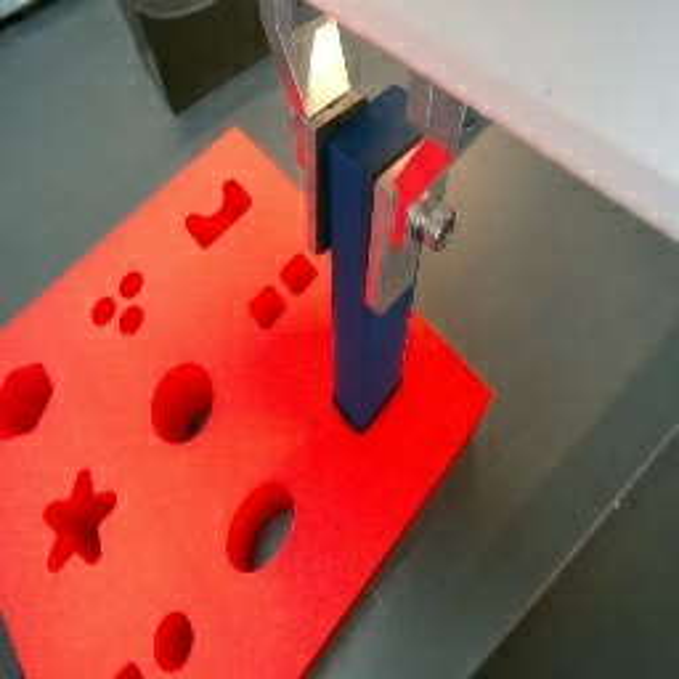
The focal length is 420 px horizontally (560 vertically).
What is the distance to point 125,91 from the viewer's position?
40.9 centimetres

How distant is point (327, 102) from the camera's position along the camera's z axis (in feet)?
0.394

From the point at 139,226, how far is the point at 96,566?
0.159 metres

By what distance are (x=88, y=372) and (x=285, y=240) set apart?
0.423 feet

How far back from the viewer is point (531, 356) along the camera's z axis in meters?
0.276

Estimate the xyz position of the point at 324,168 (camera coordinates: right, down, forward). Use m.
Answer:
(-0.002, -0.039, 0.124)

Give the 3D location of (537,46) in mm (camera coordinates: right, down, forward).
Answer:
(31, -34, 62)

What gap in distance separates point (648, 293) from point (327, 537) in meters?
0.258

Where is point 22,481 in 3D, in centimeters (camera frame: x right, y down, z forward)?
(-16.3, 5.5, 21.7)

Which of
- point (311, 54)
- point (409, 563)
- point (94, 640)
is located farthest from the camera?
point (409, 563)

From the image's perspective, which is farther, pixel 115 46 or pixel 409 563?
pixel 115 46

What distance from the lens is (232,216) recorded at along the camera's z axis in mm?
285

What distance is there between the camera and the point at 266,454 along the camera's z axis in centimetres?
21.3

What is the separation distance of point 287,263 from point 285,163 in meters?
0.129

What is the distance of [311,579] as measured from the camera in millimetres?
191

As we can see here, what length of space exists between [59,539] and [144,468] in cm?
4.7

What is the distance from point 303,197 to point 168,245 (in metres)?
0.091

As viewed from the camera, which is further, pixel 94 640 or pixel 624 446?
pixel 624 446

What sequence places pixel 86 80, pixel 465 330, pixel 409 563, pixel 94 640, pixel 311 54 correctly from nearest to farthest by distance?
pixel 311 54 → pixel 94 640 → pixel 409 563 → pixel 465 330 → pixel 86 80

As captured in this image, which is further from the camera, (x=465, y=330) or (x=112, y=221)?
(x=112, y=221)

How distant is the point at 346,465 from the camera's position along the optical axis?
0.209 m

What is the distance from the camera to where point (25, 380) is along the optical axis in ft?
0.812

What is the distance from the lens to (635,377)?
10.44 inches
